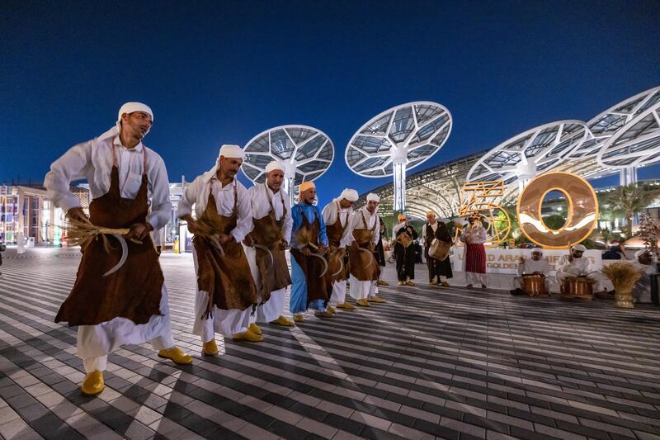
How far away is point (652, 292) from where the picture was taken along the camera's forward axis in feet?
19.7

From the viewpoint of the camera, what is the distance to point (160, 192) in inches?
106

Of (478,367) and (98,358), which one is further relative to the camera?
(478,367)

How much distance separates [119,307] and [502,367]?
9.90 ft

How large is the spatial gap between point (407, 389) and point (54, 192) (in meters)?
2.78

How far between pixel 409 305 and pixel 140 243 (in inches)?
177

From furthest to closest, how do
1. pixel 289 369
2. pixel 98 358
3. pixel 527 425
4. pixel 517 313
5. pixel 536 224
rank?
1. pixel 536 224
2. pixel 517 313
3. pixel 289 369
4. pixel 98 358
5. pixel 527 425

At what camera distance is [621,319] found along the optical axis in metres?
4.79

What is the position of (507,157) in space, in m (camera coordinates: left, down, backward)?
(-22.01, -7.76, -41.47)

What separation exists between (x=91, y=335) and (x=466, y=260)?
8.10m

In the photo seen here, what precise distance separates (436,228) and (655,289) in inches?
171

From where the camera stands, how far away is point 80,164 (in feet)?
7.76

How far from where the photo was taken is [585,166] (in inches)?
1961

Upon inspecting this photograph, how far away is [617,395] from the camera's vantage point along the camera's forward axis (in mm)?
2297

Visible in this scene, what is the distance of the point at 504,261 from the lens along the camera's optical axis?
11.8 metres

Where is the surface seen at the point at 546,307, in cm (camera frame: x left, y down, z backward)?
(-371, 150, -574)

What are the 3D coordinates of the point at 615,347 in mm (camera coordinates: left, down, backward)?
(-2891, 1297, -3396)

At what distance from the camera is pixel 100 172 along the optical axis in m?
2.40

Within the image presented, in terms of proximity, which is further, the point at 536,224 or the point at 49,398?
the point at 536,224

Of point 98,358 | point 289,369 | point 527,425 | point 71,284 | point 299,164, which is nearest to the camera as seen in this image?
point 527,425

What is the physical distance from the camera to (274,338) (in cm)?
365

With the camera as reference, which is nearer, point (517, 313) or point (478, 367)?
point (478, 367)

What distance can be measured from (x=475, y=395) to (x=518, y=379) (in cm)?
55
